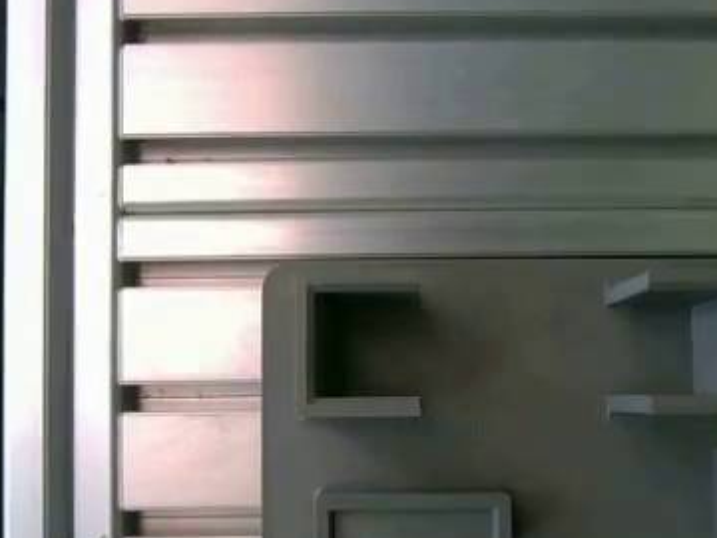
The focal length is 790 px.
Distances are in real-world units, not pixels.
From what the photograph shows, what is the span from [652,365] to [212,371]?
0.139m

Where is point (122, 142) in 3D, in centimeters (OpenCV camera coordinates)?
(-7.7, -4.1, 26.7)

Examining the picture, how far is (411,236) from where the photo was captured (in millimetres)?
258

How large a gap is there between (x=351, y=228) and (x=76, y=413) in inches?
4.18

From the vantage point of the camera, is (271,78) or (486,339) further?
(271,78)

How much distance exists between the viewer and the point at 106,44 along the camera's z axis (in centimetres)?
26.8

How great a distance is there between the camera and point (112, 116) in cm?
26.6

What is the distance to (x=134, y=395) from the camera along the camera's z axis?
255mm

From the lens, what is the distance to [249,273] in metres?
0.260

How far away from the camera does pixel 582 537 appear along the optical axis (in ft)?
0.773

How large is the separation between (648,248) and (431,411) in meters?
0.089

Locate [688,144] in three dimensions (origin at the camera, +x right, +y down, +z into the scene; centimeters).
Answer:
(10.9, -4.1, 26.1)

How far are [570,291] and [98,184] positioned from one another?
6.12 inches

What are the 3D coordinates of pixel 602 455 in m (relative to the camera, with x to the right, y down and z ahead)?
(0.076, 0.058, 0.239)

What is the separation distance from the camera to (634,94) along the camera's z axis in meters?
0.263

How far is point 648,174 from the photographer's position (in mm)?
259

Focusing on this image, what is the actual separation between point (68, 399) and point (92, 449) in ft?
0.060

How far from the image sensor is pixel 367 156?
0.864ft

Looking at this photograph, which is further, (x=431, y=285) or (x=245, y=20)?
(x=245, y=20)

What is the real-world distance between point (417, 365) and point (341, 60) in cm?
10.3
